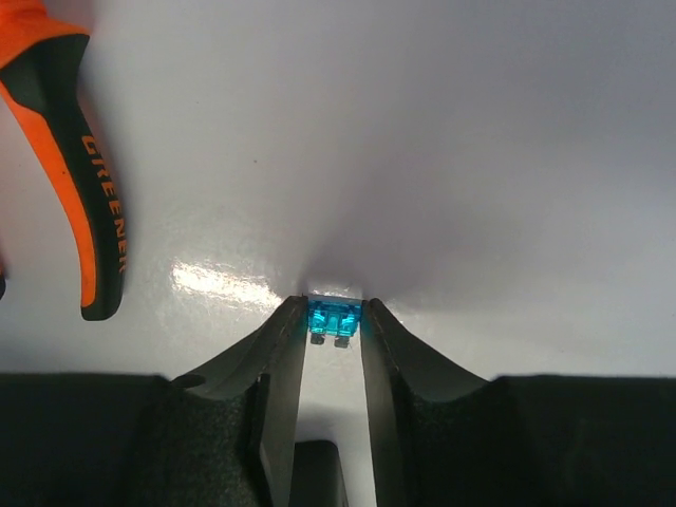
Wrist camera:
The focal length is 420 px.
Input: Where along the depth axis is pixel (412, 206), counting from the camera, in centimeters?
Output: 14
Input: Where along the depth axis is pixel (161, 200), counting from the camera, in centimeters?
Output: 14
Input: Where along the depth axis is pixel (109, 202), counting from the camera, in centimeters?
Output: 12
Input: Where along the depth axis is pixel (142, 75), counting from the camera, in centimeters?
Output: 12
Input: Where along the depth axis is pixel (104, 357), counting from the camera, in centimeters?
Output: 17
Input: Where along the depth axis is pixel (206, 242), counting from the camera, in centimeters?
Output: 14
